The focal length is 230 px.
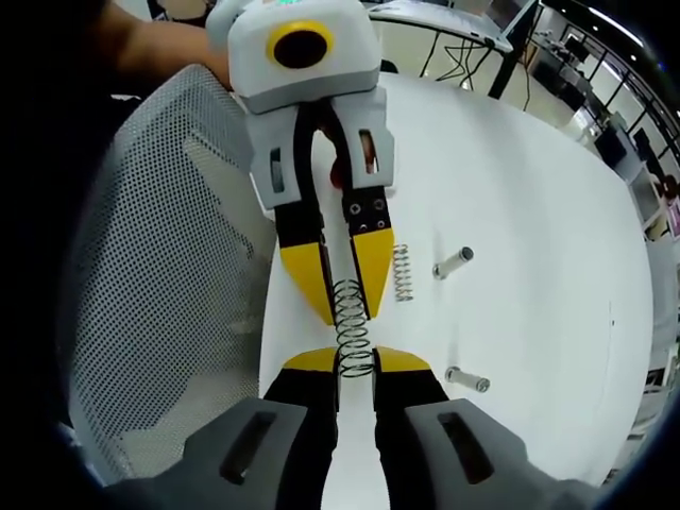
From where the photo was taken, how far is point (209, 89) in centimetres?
12.9

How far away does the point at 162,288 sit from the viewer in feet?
0.444

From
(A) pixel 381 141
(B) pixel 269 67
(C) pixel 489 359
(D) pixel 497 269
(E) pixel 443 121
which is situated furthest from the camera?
(E) pixel 443 121

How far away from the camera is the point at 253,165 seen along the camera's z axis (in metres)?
0.108

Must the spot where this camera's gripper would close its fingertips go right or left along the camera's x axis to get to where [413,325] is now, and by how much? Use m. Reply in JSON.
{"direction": "right", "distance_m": 0.056}

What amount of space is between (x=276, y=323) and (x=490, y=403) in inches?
9.21

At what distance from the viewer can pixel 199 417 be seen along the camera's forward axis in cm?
13.3

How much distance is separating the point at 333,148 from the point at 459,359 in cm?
28.0

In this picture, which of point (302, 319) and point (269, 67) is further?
point (302, 319)

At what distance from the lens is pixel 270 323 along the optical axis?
197 mm

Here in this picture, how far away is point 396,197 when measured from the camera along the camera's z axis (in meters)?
0.237

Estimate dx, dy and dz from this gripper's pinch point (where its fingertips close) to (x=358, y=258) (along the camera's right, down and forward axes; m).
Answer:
(0.001, -0.059, -0.016)

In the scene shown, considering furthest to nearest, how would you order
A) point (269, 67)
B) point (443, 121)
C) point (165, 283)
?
1. point (443, 121)
2. point (165, 283)
3. point (269, 67)

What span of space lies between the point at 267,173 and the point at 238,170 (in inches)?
5.25

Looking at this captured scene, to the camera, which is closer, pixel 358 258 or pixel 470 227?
pixel 358 258

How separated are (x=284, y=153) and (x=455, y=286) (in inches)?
7.43

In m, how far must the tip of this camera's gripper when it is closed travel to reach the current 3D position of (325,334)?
0.071

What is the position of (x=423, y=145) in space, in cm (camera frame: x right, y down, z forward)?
(10.1, -14.5, 26.6)

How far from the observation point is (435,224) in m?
0.225

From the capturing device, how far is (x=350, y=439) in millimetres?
153

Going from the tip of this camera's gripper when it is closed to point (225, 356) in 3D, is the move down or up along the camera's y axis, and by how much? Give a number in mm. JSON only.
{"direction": "down", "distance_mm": 46}

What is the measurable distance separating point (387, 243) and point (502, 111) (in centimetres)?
47.2

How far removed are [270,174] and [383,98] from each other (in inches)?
2.97

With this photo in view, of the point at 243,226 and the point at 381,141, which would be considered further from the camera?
the point at 243,226

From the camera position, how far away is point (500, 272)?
0.206 metres

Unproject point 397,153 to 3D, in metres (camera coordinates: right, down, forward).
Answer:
(0.063, -0.125, 0.260)

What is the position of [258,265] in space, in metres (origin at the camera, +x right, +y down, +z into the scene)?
(-0.108, 0.015, 0.257)
